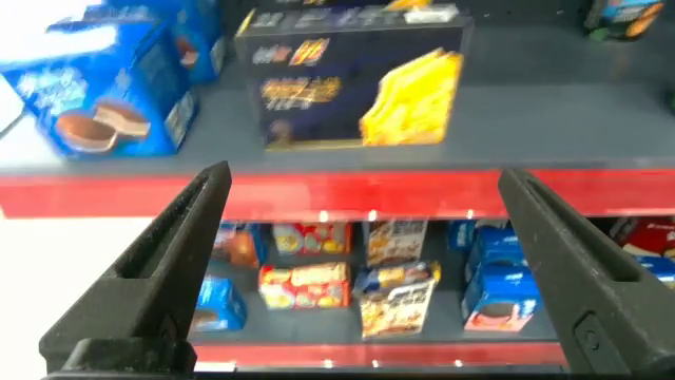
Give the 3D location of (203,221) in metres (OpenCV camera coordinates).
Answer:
(-0.039, 0.008, 0.100)

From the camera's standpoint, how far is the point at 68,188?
0.29m

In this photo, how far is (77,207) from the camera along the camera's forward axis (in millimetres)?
299

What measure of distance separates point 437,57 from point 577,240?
0.20m

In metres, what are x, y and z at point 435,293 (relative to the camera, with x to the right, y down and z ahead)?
(0.178, 0.179, 0.625)

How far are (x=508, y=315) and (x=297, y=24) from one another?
522 mm

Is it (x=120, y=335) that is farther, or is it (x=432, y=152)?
(x=432, y=152)

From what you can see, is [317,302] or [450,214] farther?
[317,302]

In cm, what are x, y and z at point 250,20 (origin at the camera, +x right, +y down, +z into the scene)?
(-6.2, -12.5, 24.7)

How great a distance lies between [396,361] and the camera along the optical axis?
583 mm

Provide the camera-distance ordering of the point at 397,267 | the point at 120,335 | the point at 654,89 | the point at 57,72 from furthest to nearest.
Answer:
the point at 397,267 > the point at 654,89 > the point at 57,72 > the point at 120,335

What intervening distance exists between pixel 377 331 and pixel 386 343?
0.04 m

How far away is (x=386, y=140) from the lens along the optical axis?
30.1 cm

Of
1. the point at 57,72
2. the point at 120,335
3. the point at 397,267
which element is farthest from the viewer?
the point at 397,267

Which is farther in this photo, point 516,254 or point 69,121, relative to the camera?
point 516,254

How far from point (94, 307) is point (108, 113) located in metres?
0.26

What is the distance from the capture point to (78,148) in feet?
0.98

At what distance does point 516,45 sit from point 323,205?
33.0 centimetres

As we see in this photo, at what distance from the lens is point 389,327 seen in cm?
55.3

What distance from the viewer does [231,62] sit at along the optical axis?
41.1 cm

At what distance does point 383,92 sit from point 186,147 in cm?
18.1

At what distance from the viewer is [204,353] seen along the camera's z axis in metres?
0.58

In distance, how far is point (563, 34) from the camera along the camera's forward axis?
1.445 ft
